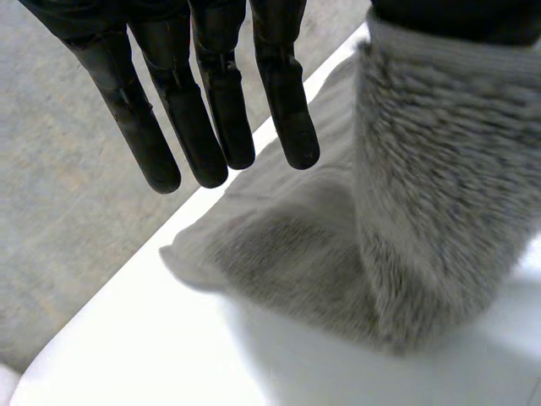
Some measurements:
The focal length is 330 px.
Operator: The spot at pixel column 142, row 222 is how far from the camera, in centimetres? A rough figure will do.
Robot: roughly 56 centimetres
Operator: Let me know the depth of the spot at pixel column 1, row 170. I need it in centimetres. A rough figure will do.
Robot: roughly 47 centimetres
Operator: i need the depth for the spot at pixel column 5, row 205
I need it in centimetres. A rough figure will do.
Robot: roughly 47 centimetres
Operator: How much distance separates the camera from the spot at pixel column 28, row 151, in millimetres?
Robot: roughly 479 millimetres
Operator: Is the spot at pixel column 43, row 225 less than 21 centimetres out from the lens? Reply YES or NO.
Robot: NO
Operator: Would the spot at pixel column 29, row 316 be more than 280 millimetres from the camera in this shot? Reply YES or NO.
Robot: YES
